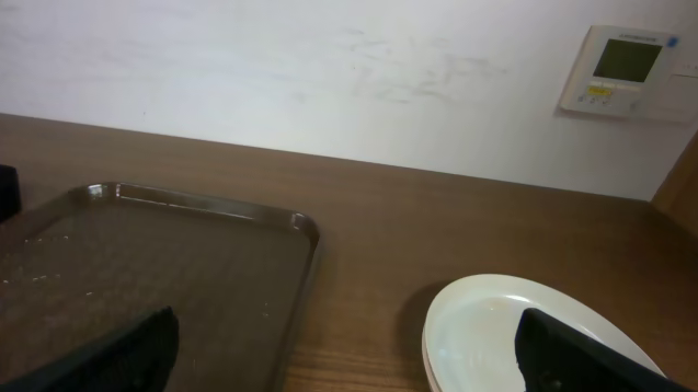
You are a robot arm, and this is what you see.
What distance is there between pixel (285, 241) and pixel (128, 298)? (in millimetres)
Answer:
159 mm
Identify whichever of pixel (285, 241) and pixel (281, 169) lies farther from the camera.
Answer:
pixel (281, 169)
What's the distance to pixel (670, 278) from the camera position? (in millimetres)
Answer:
442 mm
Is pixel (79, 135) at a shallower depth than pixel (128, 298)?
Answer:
no
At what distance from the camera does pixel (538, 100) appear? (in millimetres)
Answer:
568 mm
